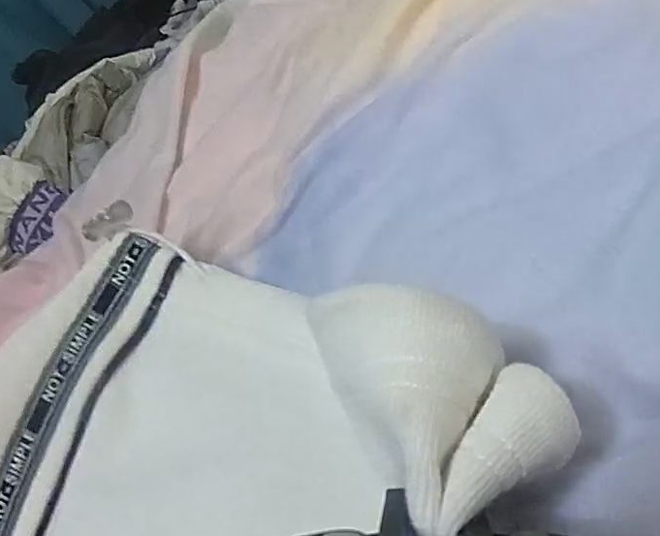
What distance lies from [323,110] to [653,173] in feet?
0.504

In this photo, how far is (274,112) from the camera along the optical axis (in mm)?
334

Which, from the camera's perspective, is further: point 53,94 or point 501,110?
point 53,94

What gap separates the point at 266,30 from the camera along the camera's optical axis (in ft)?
1.337

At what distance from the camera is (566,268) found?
0.186 m

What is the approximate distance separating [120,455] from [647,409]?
0.436 feet

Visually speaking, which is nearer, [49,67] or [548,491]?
[548,491]

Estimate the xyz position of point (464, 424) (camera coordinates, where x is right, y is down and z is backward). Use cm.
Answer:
(2.5, 2.9, -13.0)

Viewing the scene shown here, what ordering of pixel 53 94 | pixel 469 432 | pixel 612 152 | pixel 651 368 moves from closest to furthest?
pixel 469 432, pixel 651 368, pixel 612 152, pixel 53 94

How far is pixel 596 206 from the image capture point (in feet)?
0.622

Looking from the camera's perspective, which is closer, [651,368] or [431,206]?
[651,368]

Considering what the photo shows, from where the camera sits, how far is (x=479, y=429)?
126 millimetres

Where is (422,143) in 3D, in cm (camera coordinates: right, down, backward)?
(3.2, -4.4, -25.1)

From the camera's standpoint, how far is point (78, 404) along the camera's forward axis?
0.191 metres

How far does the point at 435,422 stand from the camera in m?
0.129

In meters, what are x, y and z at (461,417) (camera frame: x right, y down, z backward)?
(0.024, 0.027, -0.130)

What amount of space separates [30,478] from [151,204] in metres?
0.194

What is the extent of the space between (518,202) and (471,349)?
8.5 centimetres

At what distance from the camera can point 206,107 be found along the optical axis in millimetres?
387

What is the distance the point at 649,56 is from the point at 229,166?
19.6 cm

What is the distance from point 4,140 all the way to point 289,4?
1018 mm

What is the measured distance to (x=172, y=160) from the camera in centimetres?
36.5

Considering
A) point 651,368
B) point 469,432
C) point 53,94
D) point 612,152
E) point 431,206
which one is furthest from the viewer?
point 53,94
